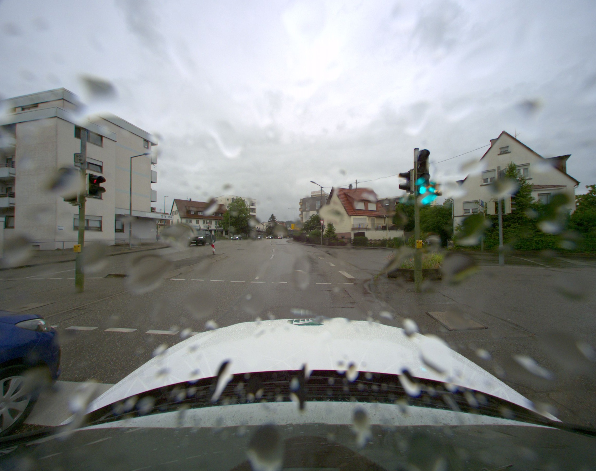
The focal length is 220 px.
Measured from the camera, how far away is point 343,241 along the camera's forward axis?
1252 inches

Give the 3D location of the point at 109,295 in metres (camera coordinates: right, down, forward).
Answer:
(-4.75, 1.48, 5.48)

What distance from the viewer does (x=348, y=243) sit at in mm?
28911

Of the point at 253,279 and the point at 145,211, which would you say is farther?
the point at 145,211

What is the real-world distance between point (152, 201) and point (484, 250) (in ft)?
132

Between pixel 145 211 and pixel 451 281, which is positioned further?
pixel 145 211

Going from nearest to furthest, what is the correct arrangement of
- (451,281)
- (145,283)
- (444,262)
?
1. (451,281)
2. (145,283)
3. (444,262)

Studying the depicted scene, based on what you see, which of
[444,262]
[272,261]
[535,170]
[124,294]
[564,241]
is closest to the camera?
[124,294]

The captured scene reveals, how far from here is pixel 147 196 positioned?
31.0 m

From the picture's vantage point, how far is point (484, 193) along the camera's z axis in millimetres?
21928

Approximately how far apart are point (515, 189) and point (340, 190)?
20923 mm

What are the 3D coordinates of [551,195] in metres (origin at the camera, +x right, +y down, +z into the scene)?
(21.09, -3.22, 18.88)

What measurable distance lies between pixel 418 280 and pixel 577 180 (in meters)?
22.6

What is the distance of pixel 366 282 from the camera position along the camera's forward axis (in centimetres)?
702

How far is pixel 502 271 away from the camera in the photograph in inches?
304

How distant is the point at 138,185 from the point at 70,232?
35.3 feet

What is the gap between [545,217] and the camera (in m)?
18.9

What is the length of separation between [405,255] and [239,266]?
7215mm

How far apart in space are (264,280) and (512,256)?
17.4 m

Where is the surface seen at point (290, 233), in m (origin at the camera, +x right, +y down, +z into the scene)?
(-3.21, -0.32, 62.65)

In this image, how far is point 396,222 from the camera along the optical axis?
132 ft

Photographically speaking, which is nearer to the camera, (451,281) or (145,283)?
(451,281)

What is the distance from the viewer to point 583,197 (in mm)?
24048
